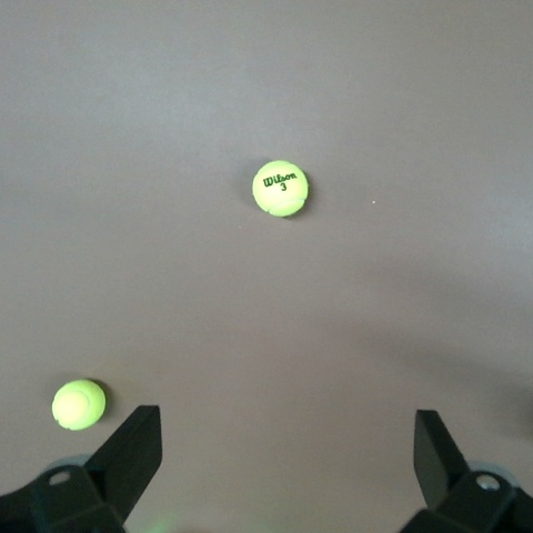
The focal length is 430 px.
my fingertips and the tennis ball @ (x=281, y=188), less than 20 centimeters apart? (yes/no)

No.

